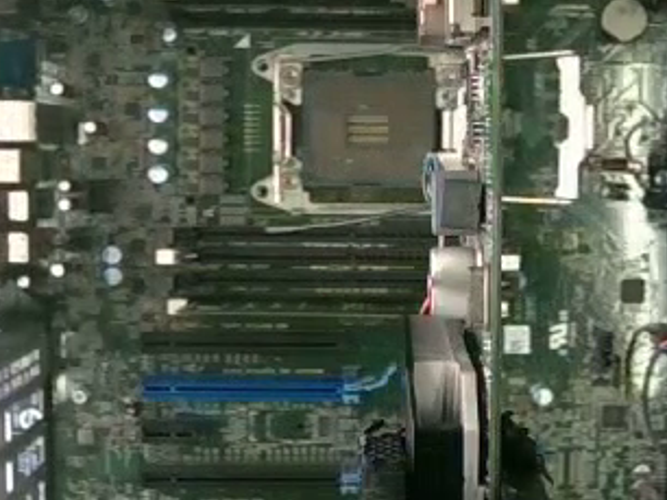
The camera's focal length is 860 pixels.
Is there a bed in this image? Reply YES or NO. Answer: NO
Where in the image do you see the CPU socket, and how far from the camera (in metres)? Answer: <354, 125>, 0.381 m
